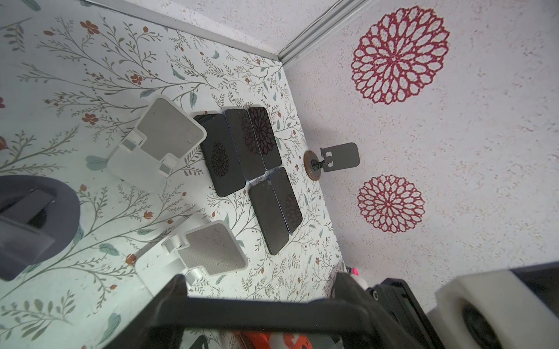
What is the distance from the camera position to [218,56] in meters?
0.43

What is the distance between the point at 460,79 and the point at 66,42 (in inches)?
28.67

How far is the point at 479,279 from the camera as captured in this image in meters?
0.08

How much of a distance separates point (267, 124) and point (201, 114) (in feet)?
0.61

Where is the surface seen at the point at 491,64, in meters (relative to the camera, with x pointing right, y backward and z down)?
(0.484, -0.413, -0.215)

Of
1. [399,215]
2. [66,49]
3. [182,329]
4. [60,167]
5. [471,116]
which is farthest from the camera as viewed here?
[399,215]

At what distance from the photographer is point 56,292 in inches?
7.74

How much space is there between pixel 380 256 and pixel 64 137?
79.7 centimetres

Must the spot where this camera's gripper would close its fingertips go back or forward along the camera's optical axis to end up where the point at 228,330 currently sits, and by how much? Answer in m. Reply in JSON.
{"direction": "back", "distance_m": 0.031}

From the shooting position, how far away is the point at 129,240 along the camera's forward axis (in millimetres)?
250

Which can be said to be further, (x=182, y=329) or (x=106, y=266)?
(x=106, y=266)

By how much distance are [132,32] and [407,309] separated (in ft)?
1.52

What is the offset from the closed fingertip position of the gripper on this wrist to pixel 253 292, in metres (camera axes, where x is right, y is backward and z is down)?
(-0.016, -0.273, 0.160)

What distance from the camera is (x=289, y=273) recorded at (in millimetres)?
449

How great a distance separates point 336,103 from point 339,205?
325mm

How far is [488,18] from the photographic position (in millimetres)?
401

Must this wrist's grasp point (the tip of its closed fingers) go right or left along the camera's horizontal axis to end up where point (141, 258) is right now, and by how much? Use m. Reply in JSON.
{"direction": "left", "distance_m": 0.152}

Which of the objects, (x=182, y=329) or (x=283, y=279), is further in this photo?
(x=283, y=279)

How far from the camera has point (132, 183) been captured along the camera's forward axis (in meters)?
0.26

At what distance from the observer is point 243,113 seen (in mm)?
437

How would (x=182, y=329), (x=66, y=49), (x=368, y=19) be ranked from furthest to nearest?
1. (x=368, y=19)
2. (x=66, y=49)
3. (x=182, y=329)

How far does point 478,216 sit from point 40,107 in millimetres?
833

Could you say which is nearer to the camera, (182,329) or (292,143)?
(182,329)

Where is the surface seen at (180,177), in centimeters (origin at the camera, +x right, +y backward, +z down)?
(-13.2, -31.5, 0.6)

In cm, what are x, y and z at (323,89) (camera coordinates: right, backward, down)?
(19.6, -63.5, -25.6)

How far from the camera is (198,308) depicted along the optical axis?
65 millimetres

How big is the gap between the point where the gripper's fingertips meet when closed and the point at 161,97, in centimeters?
19.8
